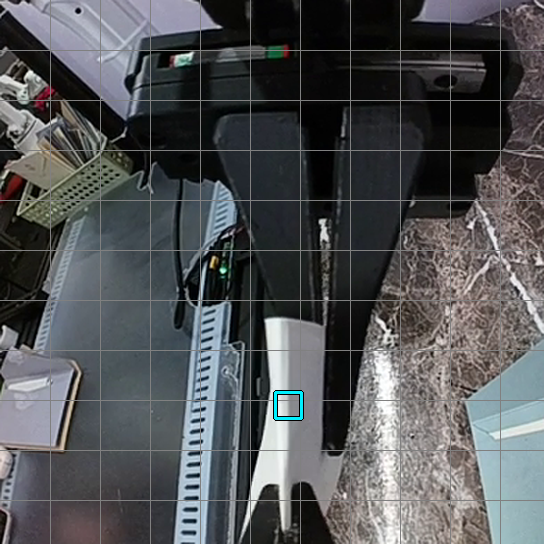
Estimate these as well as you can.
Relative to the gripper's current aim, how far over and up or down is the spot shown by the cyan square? 0.0cm right / 2.3cm up.
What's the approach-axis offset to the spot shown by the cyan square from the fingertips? ~0.7cm.
